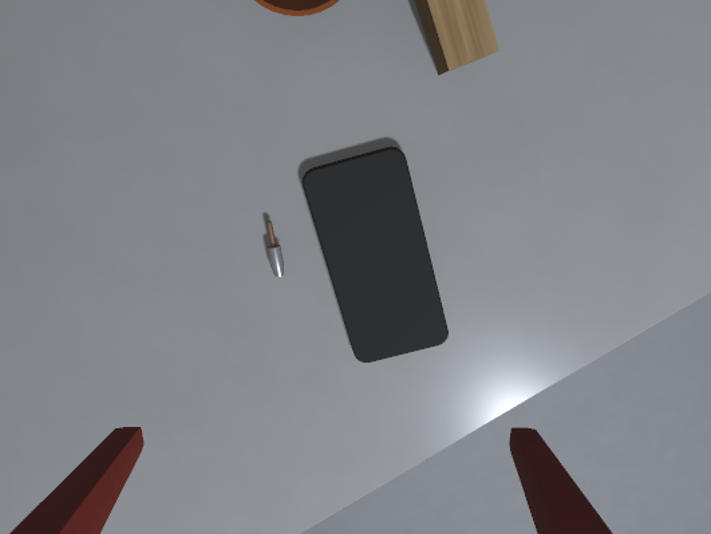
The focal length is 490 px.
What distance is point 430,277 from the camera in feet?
1.132

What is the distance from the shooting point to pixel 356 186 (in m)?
0.327

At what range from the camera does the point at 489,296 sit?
14.08 inches

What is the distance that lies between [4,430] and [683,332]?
1.357 metres

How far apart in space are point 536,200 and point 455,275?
0.251 ft

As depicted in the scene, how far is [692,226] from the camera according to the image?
341mm

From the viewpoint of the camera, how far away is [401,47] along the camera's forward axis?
0.308 metres

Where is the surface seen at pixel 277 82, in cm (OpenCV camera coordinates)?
(-5.1, -12.0, 31.5)

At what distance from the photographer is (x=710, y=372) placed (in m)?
1.236

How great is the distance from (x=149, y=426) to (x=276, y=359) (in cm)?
11.7

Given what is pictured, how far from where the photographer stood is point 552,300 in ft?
1.175

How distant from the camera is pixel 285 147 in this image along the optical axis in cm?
32.7

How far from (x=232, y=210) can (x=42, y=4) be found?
0.170 m

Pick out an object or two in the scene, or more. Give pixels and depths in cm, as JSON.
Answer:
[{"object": "phone", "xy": [376, 253], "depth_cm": 34.0}, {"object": "plug", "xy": [275, 252], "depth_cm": 34.0}]

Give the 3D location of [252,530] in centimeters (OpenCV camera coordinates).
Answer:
(-8.6, 22.1, 42.1)
